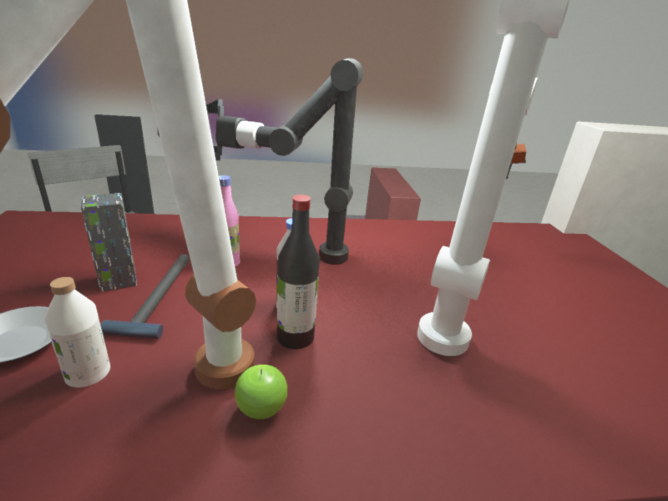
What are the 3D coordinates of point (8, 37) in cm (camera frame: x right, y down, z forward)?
(-26.6, -17.4, 32.9)

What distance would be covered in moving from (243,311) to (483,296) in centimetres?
63.8

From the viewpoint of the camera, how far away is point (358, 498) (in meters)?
0.544

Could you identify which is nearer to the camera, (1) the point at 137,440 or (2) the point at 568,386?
(1) the point at 137,440

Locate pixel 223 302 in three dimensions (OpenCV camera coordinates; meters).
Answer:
(-0.167, 0.079, 0.606)

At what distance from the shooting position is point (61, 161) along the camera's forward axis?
6.795ft

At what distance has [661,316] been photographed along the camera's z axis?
99.2 centimetres

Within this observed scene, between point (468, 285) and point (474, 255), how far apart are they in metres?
0.057

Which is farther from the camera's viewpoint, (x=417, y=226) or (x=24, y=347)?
(x=417, y=226)

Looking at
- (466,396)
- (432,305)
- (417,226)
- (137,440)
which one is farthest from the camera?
(417,226)

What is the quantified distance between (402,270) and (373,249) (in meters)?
0.131

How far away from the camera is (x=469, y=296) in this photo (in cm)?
75.0

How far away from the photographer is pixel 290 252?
0.702 meters

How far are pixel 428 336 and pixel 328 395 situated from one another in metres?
0.240

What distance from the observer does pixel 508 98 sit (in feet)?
2.060

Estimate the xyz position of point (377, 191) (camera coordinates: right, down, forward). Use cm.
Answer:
(23.8, -32.6, 223.1)

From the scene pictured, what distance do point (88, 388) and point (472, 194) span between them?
723mm

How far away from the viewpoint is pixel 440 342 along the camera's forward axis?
31.19 inches

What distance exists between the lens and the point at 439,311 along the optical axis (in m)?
0.796

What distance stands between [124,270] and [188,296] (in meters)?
0.347

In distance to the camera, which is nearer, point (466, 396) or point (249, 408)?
point (249, 408)

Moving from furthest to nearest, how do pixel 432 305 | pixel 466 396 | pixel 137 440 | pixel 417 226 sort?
pixel 417 226
pixel 432 305
pixel 466 396
pixel 137 440

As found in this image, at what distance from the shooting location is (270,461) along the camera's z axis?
0.581 meters
